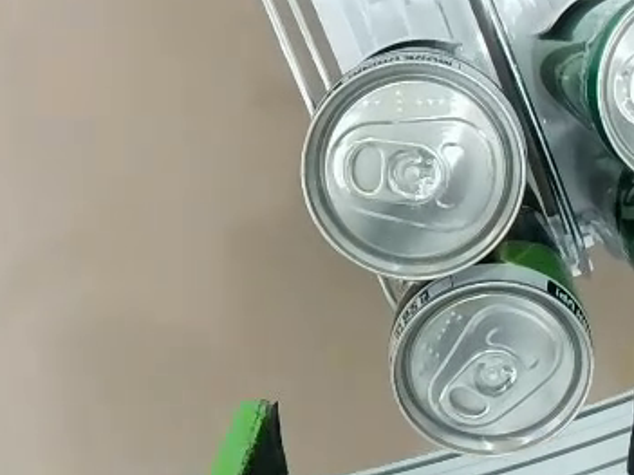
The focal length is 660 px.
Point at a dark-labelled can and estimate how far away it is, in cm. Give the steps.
Position in the image: (490, 338)
Endpoints: (400, 402), (583, 311)
Span in the image = sqrt((583 - 400)**2 + (402 - 311)**2) = 204 px
True span ~ 5.4 cm
Depth = focal length * true span / span in the image = 660 * 5.4 / 204 = 17.5 cm
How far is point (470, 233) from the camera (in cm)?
15.6
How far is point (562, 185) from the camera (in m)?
0.284
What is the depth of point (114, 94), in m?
0.314
